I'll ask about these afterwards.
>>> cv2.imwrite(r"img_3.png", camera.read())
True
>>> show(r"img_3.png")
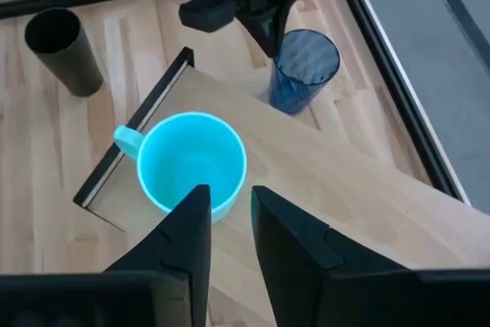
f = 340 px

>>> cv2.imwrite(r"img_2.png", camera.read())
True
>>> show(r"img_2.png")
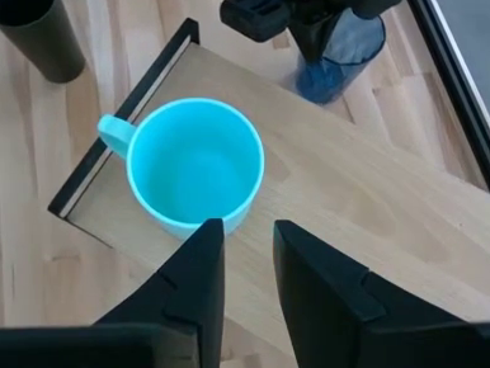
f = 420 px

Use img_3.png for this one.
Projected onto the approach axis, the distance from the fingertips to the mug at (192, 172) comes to 21.5 cm.
